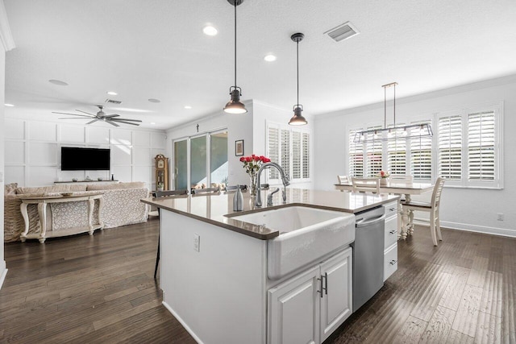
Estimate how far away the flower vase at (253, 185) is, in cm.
230.3
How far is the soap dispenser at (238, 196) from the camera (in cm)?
171.5
